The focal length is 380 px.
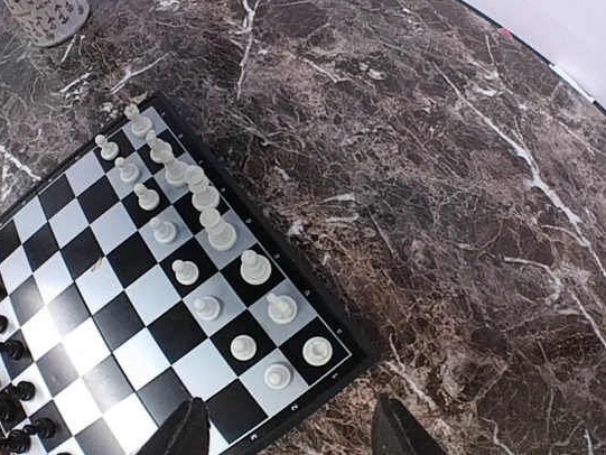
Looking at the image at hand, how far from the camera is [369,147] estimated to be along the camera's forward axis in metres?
0.298

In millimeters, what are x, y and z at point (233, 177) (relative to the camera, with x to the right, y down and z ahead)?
(-50, -36, 272)

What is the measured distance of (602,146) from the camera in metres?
0.296

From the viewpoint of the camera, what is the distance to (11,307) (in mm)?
241

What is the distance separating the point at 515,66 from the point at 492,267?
0.220 meters

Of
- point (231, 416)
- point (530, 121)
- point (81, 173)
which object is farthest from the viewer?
point (530, 121)

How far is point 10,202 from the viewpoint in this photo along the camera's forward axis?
295 millimetres

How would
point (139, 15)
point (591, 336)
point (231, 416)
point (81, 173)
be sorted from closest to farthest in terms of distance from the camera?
point (231, 416) < point (591, 336) < point (81, 173) < point (139, 15)

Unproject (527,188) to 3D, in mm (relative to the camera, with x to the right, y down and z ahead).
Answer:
(186, -31, 282)

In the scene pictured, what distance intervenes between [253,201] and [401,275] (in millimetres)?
120

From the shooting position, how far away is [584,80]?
0.335 metres

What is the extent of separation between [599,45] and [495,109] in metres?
0.163

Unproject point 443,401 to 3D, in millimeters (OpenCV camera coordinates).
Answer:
(95, 117, 229)

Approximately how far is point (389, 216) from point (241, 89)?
0.564 feet

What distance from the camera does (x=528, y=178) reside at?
28.5 cm

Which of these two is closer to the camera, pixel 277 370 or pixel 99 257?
pixel 277 370

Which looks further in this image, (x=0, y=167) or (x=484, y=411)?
(x=0, y=167)

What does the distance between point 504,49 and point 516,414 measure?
1.129 feet

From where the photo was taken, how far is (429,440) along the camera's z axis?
0.071 m

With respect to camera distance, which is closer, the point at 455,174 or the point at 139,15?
the point at 455,174

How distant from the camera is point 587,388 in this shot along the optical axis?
0.222 meters

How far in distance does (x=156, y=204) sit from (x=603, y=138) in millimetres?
417

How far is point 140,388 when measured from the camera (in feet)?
0.727
